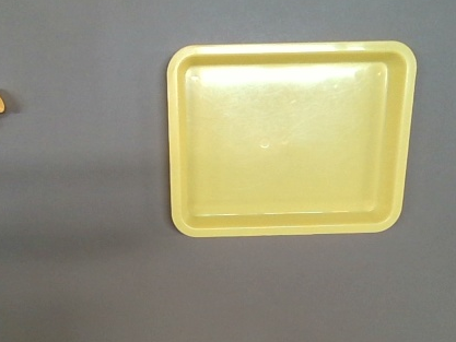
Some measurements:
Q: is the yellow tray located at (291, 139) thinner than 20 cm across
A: Nope
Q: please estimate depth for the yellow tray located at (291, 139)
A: 60.8 cm
